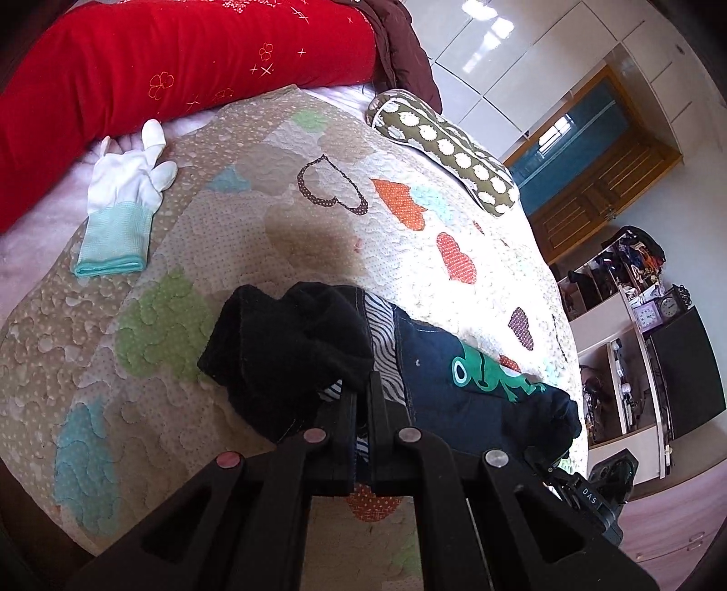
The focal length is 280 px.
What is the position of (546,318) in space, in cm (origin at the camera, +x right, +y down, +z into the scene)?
(39.2, 2.8, 49.9)

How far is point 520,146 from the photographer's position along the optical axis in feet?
6.786

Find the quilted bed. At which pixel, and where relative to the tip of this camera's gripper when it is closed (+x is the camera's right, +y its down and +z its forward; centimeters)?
(282, 237), offset (-7.7, -10.2, 12.9)

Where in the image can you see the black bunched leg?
(291,346)

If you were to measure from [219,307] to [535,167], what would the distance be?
3452 mm

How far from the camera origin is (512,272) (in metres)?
0.508

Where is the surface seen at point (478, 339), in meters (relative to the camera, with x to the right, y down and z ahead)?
(0.154, 0.045, 0.344)

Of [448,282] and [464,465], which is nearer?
[464,465]

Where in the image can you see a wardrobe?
[636, 318]

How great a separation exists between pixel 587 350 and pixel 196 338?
1945 mm

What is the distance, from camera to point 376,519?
17.4 cm

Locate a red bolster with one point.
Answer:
[159,68]

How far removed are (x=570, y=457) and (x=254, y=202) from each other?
633 millimetres

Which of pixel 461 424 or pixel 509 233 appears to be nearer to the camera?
pixel 461 424

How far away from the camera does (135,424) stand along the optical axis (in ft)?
0.409

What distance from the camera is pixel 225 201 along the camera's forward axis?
241mm

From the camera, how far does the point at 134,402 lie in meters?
0.131

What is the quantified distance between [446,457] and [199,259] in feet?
0.742

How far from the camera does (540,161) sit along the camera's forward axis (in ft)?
7.773

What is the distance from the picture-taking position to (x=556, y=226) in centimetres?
231.5

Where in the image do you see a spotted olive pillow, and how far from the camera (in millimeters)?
(445,150), 532 millimeters

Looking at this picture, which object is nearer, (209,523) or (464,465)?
(209,523)
